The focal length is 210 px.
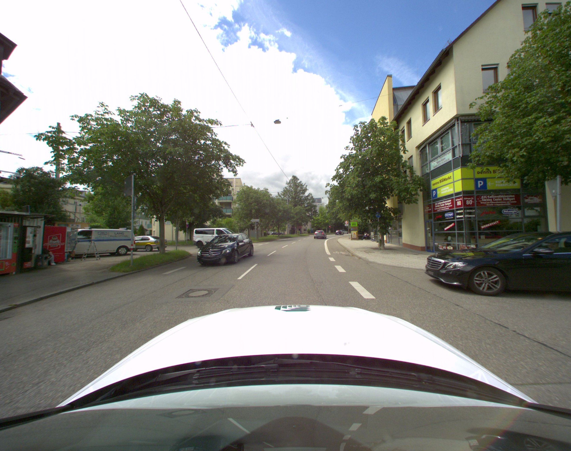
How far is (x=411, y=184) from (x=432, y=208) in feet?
7.13

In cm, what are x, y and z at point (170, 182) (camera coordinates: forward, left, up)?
(1313, 734, 251)

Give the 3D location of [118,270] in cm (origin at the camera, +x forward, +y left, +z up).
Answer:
(904, 723, -192)

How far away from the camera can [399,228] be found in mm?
23881

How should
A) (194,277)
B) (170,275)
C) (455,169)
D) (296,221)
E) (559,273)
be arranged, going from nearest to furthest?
(559,273) < (194,277) < (170,275) < (455,169) < (296,221)

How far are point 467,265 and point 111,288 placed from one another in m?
9.94

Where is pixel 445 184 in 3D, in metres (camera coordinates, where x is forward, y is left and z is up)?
(13.04, -9.52, 2.41)

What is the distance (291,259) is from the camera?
36.1ft

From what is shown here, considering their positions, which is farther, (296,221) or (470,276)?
(296,221)

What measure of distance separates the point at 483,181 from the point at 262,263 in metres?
12.5

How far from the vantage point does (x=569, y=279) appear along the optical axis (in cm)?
452

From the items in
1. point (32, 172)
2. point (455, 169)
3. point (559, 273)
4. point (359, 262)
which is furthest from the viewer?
point (32, 172)

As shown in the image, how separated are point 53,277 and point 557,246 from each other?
50.8ft

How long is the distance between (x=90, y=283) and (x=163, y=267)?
338 centimetres

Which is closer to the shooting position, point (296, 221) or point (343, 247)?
point (343, 247)

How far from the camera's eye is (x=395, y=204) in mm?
18587

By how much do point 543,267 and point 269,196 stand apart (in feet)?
102

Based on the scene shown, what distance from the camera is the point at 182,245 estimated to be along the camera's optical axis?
25630 mm

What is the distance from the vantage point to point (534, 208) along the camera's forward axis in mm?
11291

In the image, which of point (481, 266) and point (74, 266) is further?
point (74, 266)

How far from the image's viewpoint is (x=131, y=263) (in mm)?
10221

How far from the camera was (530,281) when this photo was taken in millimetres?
4637

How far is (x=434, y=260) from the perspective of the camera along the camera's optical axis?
599cm
